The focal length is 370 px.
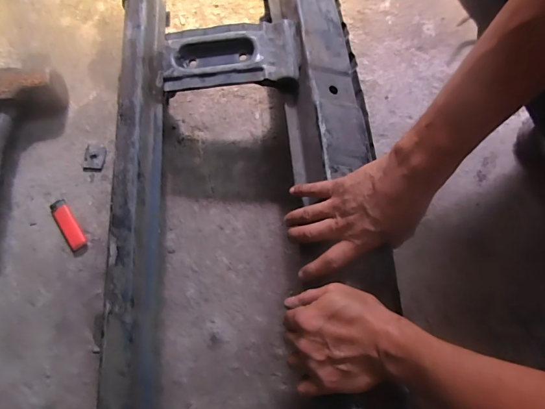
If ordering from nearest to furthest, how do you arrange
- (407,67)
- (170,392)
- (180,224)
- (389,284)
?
(389,284) < (170,392) < (180,224) < (407,67)

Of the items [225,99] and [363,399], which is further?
[225,99]

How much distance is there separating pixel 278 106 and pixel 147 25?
22.6 centimetres

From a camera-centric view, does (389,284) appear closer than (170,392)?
Yes

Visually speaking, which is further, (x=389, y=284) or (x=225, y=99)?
(x=225, y=99)

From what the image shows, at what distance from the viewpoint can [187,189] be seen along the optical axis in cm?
55.4

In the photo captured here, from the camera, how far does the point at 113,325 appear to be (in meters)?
0.416

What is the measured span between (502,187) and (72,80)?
71.0 cm

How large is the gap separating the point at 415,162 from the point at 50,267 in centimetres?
50.0

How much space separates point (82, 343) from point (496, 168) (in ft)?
2.149

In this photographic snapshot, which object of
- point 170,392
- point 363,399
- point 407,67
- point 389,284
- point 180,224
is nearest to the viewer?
point 363,399

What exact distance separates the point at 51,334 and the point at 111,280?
156 millimetres

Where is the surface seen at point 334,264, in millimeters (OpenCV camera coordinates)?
(66, 64, 390)

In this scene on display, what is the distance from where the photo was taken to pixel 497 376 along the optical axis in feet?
0.881

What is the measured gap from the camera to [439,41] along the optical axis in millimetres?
636

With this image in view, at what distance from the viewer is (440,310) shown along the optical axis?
1.701 ft

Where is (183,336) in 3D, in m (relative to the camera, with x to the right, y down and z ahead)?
(-0.121, 0.180, 0.500)

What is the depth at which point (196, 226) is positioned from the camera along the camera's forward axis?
543 mm

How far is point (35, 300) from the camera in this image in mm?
507

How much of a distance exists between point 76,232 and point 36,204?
0.078 m

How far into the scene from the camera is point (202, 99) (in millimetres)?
594

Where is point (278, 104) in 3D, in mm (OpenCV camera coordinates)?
(10, -163, 596)

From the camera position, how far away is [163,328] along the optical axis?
1.649 feet
